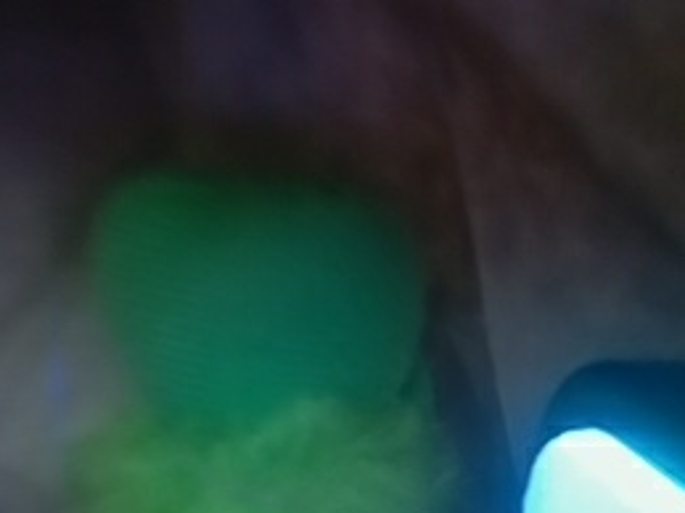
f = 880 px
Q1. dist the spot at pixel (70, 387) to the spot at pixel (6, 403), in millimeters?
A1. 8 mm.

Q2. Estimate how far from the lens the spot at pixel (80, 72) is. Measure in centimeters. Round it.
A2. 12 cm.

